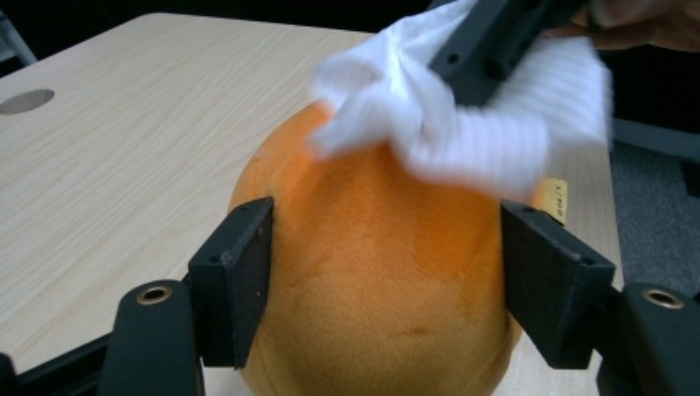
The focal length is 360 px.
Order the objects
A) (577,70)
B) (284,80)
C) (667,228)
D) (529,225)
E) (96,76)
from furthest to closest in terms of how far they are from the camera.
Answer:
(667,228), (96,76), (284,80), (577,70), (529,225)

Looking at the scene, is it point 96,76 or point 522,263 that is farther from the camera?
point 96,76

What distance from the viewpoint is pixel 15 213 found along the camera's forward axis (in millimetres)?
243

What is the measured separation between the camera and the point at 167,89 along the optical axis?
0.354m

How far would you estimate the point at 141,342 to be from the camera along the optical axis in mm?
53

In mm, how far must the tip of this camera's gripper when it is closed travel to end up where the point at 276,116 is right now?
223

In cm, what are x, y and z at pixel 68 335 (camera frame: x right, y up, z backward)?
(-14.2, -6.9, -17.9)

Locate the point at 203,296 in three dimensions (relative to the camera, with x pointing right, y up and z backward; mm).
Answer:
(-27, -18, -67)

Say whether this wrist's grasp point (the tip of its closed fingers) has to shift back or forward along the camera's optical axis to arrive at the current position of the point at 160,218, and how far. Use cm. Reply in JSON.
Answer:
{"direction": "forward", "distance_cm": 11.8}

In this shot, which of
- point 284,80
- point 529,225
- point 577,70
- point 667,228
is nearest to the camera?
point 529,225

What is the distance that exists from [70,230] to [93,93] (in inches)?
7.80

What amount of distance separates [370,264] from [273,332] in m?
0.028

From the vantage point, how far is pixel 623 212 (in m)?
1.076

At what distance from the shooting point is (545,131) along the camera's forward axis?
3.76 inches

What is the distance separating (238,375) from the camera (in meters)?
0.162

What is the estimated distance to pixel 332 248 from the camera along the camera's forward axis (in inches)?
3.29

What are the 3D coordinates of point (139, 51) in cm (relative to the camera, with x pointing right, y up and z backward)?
(-25.2, 17.6, -42.7)

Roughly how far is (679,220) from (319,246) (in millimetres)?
1367

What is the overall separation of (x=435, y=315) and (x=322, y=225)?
3.2 centimetres

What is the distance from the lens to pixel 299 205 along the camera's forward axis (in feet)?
0.284

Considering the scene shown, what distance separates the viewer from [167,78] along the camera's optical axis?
0.373m

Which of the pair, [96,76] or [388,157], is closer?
[388,157]

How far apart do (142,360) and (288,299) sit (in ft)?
0.121

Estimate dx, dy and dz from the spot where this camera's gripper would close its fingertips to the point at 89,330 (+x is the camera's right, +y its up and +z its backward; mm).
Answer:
(-141, -60, -67)

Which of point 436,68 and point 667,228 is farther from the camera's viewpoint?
point 667,228

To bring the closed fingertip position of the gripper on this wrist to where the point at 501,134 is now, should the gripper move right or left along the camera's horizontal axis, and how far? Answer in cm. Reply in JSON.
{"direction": "right", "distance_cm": 3.0}

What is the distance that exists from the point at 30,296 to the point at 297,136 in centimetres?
20.5
